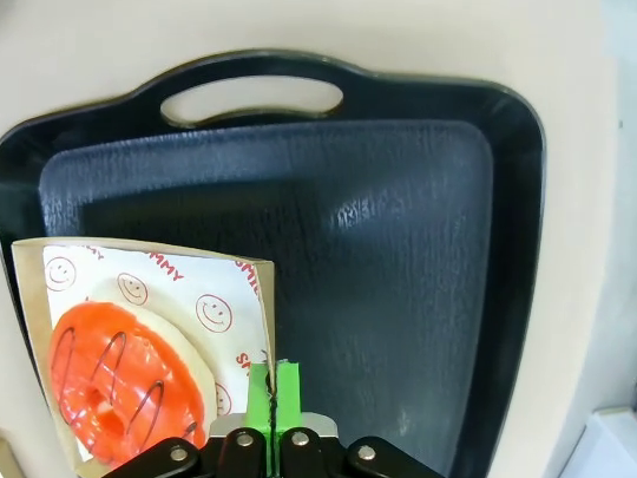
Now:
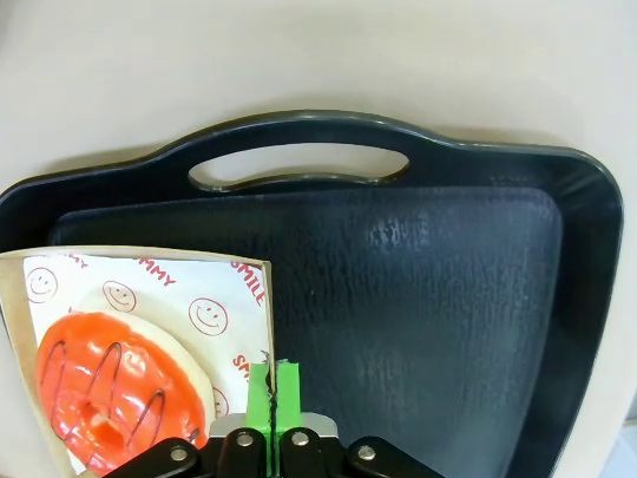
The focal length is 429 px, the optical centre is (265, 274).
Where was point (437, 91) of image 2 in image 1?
[371, 42]
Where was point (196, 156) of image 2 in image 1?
[166, 91]
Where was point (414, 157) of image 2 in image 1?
[349, 92]
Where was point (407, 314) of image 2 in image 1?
[354, 236]
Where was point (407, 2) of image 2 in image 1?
out of view
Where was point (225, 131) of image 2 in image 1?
[189, 68]
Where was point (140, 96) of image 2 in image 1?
[124, 53]
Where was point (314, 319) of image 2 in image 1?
[270, 240]
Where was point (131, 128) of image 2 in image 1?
[115, 79]
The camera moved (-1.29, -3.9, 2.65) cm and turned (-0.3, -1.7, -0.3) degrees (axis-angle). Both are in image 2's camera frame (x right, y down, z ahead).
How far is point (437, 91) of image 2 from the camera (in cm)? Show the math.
In image 1: (371, 42)
Lens distortion: too large to triangulate
Depth ≈ 15.7 cm
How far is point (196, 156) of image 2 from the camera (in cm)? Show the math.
In image 1: (166, 91)
Lens distortion: too large to triangulate
Depth ≈ 14.5 cm
